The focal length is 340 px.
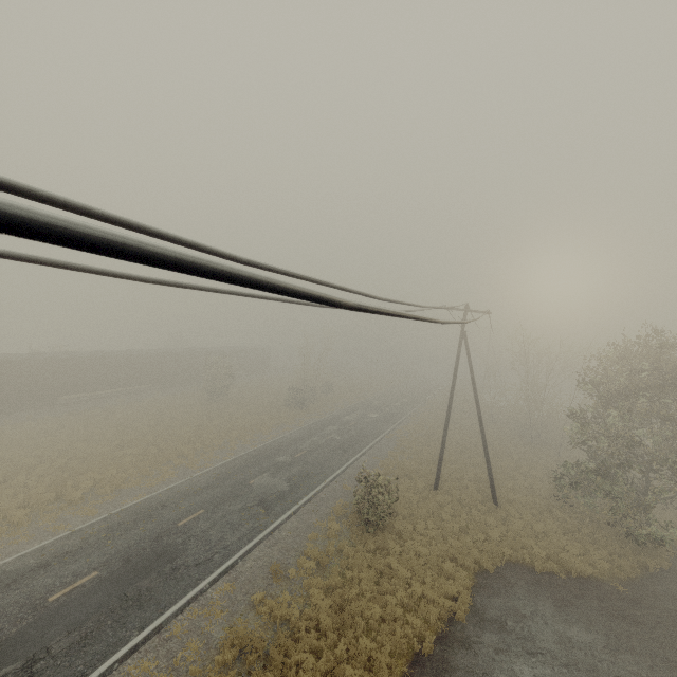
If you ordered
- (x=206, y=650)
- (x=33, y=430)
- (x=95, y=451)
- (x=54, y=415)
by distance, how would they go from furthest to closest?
(x=54, y=415), (x=33, y=430), (x=95, y=451), (x=206, y=650)

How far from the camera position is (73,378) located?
32375mm

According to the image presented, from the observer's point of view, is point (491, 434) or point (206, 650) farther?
point (491, 434)

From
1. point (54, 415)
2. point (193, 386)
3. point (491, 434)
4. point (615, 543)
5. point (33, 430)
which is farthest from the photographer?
point (193, 386)

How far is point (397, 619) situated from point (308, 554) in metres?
4.43

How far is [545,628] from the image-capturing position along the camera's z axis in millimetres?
12508

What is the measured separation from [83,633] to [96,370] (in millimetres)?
29627

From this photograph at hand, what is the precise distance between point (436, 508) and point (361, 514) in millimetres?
5371

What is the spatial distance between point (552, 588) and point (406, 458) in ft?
44.3

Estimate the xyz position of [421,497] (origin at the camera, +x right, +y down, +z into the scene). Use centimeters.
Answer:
(519, 995, 2116)

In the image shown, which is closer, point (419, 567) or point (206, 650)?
point (206, 650)

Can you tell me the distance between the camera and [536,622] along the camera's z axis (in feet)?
41.9

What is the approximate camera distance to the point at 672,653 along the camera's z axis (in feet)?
39.0

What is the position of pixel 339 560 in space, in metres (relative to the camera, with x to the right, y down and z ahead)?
(0.02, 9.84, 15.02)

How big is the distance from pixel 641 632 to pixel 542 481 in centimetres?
1277

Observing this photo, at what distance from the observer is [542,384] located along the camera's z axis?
33469 mm

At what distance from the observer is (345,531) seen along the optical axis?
17.0 metres

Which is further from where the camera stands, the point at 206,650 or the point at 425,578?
the point at 425,578

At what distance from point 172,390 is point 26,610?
33773mm

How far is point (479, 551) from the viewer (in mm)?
16578
